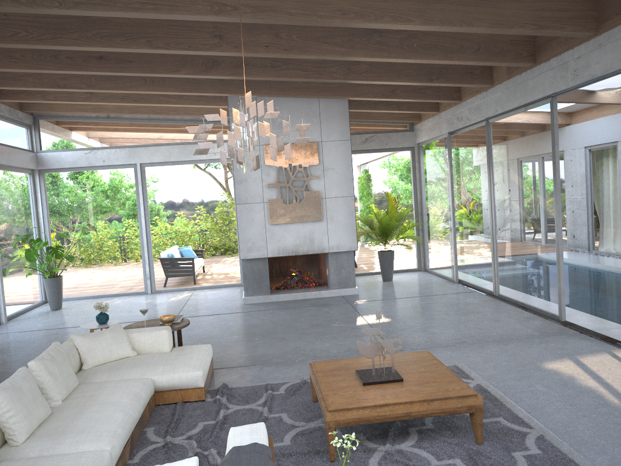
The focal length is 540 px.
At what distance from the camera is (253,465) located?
2.40 m

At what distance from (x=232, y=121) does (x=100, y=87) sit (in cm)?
209

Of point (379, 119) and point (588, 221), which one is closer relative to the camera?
point (379, 119)

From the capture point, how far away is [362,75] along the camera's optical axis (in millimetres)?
7421

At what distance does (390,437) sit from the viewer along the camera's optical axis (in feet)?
12.2

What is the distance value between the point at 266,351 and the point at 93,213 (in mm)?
6418

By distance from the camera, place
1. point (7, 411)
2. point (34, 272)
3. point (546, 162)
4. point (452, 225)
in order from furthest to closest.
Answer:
point (34, 272), point (452, 225), point (546, 162), point (7, 411)

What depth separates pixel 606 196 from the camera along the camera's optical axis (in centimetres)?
1207

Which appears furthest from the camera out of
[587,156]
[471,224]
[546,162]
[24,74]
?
[587,156]

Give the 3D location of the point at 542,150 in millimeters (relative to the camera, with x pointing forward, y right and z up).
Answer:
(6766, 2918, 1034)

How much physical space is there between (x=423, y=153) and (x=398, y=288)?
10.3 feet

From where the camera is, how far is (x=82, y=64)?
7.04 meters

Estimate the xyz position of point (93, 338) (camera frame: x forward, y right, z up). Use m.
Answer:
(5.04, -2.03, -0.99)

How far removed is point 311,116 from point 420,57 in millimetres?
3126

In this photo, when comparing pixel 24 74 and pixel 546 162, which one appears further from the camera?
pixel 24 74

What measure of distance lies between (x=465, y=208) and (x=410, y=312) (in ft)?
8.62

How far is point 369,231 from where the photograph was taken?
10306 mm

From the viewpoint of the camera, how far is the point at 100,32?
5.93 meters

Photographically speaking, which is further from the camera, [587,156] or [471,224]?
[587,156]

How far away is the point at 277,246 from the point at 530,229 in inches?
160

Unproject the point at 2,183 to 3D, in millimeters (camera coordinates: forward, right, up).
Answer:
(9452, -5420, 869)

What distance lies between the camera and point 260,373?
5.41 m

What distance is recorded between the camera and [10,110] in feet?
31.8
